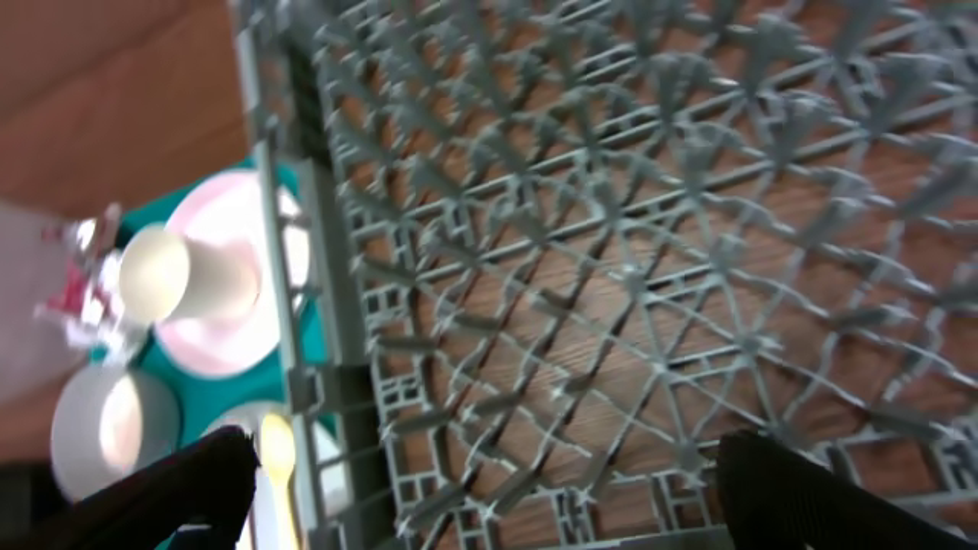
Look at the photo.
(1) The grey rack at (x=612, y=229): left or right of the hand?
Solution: right
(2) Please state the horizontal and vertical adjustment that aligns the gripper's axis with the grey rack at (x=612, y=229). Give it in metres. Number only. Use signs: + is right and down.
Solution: (0.086, 0.044)
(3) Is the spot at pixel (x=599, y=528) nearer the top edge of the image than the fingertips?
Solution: no
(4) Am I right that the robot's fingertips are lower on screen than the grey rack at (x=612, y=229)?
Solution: yes
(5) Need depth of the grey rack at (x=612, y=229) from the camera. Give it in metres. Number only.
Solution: 0.342
